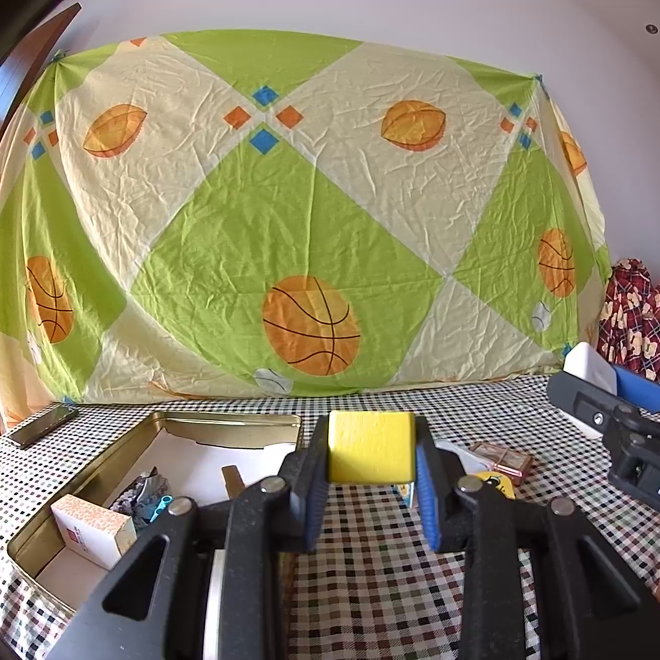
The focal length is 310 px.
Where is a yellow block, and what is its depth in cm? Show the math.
Position in the image: (369, 445)
Opposite edges: (329, 447), (414, 448)
Apparent span = sqrt((414 - 329)^2 + (448 - 447)^2) = 85 px
Physical span: about 2.9 cm
Distance = focal length * physical span / apparent span = 310 * 2.9 / 85 = 10.6 cm
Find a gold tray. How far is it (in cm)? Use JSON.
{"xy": [183, 425], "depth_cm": 32.5}
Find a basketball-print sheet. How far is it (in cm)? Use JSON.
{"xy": [220, 211], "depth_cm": 40.1}
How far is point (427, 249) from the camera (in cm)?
51.1
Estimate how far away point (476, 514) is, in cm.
6.7
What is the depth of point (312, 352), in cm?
48.4
